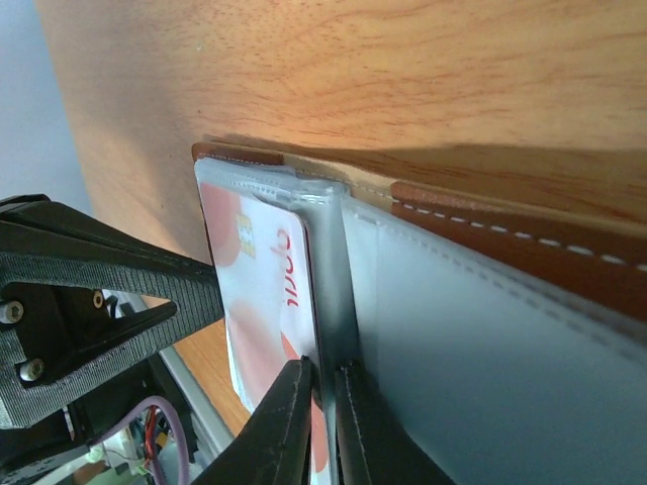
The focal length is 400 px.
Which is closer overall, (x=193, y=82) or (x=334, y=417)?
(x=334, y=417)

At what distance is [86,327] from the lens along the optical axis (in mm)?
149

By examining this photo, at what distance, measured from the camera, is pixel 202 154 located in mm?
146

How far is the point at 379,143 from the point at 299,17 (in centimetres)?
3.3

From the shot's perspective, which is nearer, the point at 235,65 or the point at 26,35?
the point at 235,65

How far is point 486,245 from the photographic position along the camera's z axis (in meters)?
0.060

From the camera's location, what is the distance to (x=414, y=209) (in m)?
0.070

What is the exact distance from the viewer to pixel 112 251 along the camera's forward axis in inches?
5.15

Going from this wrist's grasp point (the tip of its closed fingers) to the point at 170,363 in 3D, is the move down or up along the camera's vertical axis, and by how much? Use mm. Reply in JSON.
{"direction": "down", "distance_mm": 68}

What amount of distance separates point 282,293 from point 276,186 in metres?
0.025

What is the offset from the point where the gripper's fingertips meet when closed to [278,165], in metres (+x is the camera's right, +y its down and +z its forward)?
(-0.012, -0.053, 0.008)

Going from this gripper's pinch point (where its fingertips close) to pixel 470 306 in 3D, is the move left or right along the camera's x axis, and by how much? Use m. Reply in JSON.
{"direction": "right", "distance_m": 0.022}

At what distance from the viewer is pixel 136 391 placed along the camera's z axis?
0.357 meters

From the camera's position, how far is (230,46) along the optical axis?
10.8cm

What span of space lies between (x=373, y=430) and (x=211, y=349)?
171 mm

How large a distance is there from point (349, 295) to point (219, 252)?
5.5cm

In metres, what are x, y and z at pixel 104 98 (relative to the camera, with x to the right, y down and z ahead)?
(-0.147, -0.096, 0.267)

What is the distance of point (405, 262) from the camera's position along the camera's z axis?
69 millimetres

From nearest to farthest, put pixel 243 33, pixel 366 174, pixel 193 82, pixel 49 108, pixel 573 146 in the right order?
pixel 573 146, pixel 366 174, pixel 243 33, pixel 193 82, pixel 49 108

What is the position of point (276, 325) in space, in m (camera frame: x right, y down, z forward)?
(-0.011, 0.022, 0.102)

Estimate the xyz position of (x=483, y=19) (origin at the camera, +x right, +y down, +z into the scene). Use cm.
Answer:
(2.1, -2.9, 5.2)

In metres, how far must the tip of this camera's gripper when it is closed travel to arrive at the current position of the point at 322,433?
0.013

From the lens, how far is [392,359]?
0.078 meters

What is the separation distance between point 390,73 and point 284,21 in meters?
0.033

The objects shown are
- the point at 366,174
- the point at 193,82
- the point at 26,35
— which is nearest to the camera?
the point at 366,174

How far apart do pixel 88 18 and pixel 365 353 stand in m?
0.271

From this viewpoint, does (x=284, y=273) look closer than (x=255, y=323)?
Yes
